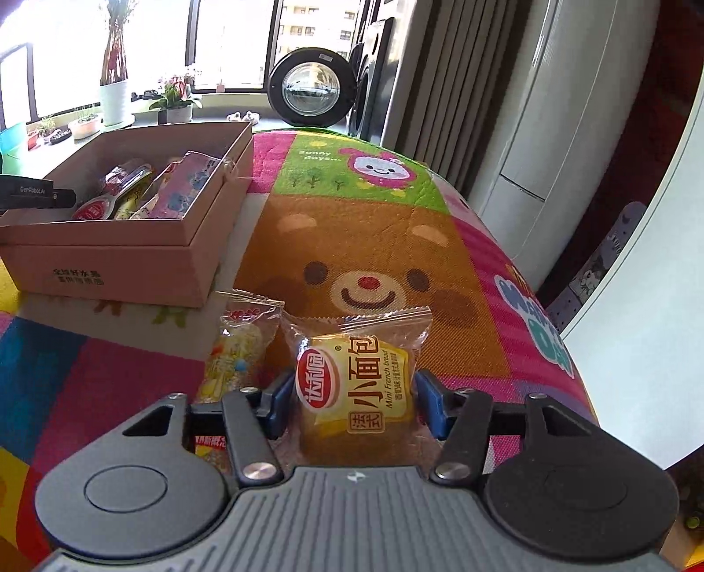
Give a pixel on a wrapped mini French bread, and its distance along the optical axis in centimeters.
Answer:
(359, 387), 11.6 centimeters

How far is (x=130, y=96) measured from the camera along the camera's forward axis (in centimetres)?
178.3

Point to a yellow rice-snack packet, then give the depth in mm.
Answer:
(238, 352), 163 mm

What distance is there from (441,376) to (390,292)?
2.99 inches

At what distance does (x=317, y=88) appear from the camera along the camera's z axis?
160.3 cm

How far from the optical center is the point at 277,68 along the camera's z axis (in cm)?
147.8

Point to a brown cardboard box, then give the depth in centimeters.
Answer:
[115, 260], 17.0 centimeters

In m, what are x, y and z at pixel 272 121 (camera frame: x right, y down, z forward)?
(-0.634, -1.343, 2.202)

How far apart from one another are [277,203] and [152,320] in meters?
0.171

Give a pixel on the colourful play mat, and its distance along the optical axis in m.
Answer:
(374, 247), 0.280 m

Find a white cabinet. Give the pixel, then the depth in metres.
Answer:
(572, 110), 0.545 metres

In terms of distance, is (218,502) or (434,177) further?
(434,177)

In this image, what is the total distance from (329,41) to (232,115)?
98.5 cm

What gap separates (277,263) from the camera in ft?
0.818

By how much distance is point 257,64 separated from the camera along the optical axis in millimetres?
2113

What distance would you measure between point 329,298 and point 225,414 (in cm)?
15.8

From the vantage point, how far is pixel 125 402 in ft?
0.484

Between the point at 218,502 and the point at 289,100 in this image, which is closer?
the point at 218,502

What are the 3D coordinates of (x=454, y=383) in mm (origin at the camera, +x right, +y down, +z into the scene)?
(62, 55, 197)

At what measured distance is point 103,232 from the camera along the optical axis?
0.156 meters

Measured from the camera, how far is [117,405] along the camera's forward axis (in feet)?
0.474

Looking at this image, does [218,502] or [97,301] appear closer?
[218,502]
